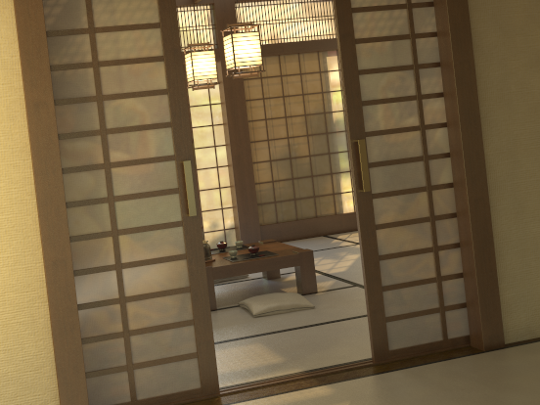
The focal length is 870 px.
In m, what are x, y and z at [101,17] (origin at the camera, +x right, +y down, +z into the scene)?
(-0.89, -0.98, 4.50)

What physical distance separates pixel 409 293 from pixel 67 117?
2229 mm

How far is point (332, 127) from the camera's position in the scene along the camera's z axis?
35.0ft

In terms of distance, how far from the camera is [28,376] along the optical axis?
4.35m

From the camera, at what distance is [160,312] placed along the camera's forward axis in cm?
470

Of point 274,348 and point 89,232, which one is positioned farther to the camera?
point 274,348

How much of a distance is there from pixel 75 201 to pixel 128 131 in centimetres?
46

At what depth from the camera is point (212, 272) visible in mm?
6947

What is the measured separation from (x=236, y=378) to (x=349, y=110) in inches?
65.9

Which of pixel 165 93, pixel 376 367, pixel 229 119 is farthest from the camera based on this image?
pixel 229 119

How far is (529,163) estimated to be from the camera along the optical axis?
5283mm

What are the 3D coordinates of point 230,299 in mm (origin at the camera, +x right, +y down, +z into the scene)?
(-335, 810, 7319)

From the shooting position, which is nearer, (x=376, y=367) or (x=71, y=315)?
(x=71, y=315)

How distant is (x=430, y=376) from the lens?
188 inches

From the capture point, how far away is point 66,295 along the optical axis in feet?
14.3

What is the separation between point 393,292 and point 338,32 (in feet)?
5.05

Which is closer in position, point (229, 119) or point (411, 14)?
point (411, 14)

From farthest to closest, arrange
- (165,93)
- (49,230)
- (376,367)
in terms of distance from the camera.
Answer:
(376,367)
(165,93)
(49,230)

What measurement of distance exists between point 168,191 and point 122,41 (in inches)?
33.1

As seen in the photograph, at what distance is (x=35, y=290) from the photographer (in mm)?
4341

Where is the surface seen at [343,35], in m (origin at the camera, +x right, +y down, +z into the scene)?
(0.42, -0.96, 4.97)

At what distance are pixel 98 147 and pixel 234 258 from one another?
2.86 metres

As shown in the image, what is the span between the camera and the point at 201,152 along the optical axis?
10.2m
